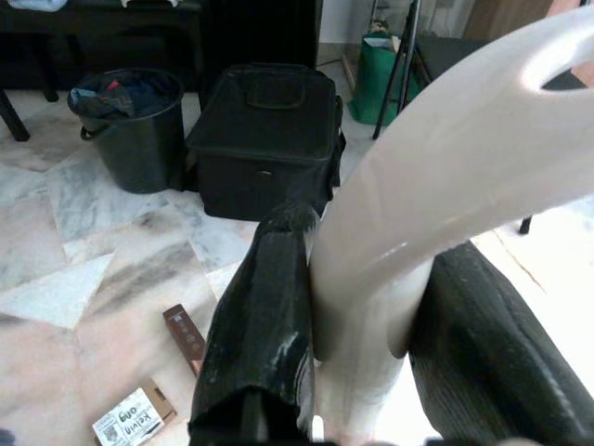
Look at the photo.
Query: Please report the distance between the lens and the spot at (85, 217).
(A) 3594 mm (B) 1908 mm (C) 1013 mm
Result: C
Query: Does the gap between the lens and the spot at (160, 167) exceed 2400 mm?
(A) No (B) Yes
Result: A
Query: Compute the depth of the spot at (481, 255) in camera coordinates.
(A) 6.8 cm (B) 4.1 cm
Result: A
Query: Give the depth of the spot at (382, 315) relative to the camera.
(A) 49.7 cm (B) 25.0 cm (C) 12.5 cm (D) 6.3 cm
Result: D
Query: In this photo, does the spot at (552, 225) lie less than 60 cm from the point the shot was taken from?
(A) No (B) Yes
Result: A
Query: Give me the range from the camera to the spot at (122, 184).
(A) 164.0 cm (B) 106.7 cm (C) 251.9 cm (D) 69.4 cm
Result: B
